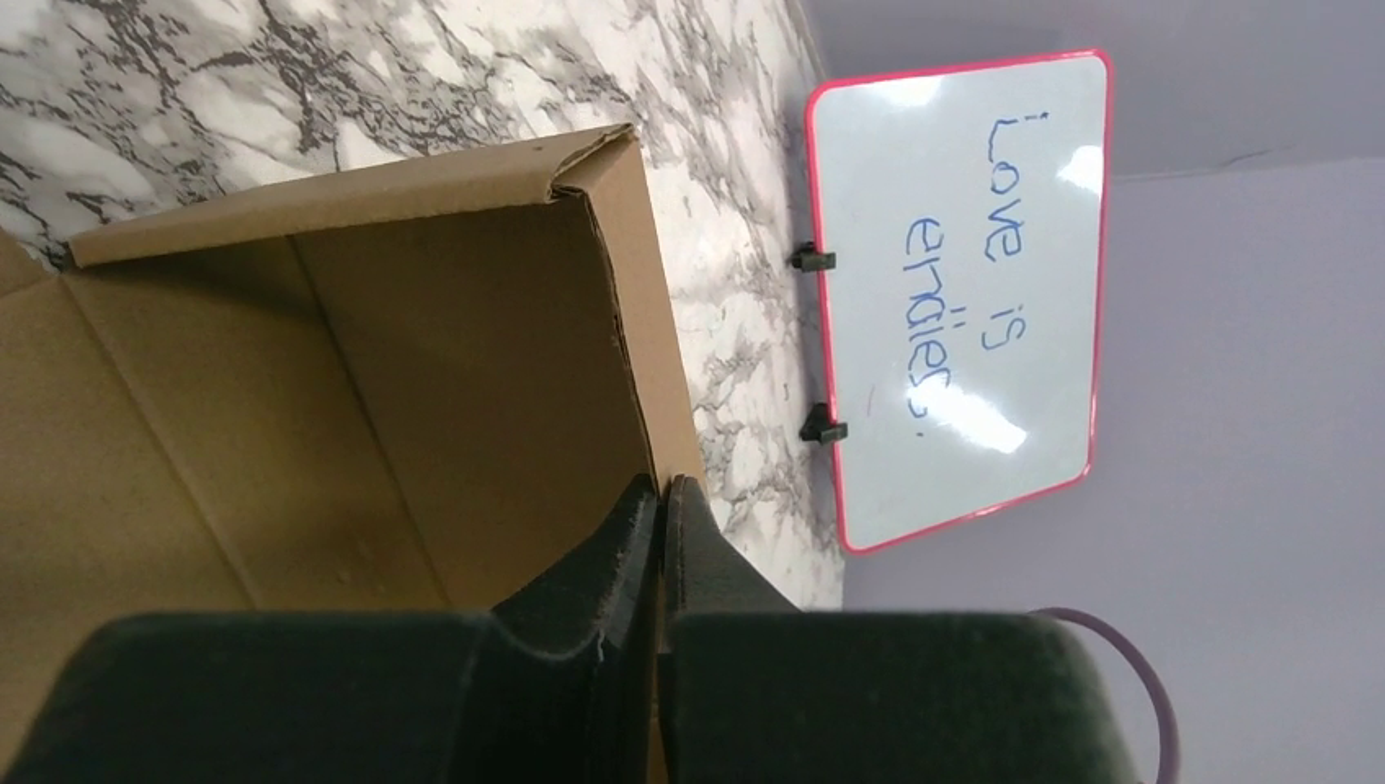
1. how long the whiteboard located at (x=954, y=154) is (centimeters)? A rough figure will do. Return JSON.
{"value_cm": 41}
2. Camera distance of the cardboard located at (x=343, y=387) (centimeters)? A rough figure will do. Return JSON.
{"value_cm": 18}
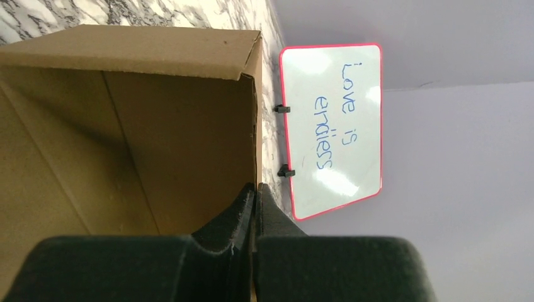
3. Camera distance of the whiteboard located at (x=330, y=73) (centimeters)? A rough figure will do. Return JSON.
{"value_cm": 65}
